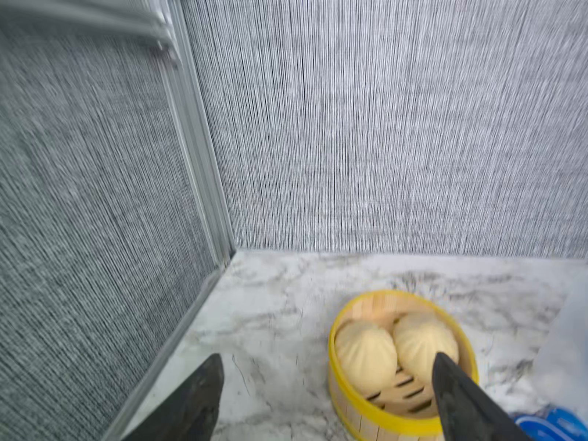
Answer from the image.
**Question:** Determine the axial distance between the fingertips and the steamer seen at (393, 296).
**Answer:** 197 mm

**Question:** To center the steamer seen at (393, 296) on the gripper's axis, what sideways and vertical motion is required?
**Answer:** right 97 mm, down 146 mm

